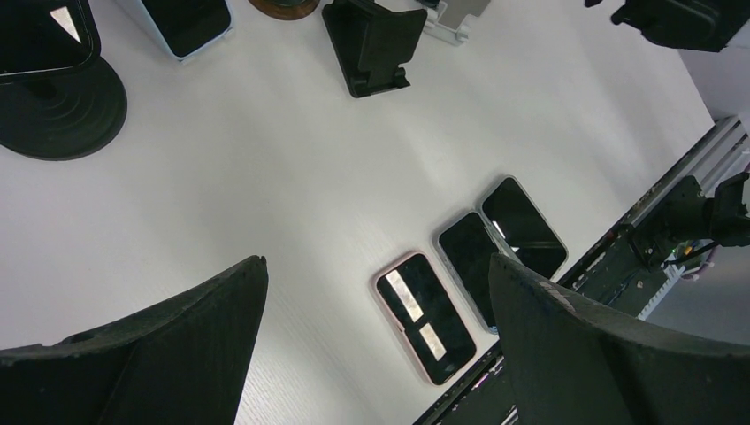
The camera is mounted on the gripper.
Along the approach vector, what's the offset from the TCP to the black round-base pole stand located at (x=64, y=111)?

Approximately 20.4 cm.

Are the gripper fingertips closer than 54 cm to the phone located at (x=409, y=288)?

Yes.

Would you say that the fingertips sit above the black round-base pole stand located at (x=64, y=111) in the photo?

No.

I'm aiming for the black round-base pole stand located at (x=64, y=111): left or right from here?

Left.

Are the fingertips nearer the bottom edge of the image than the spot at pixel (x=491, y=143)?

Yes.

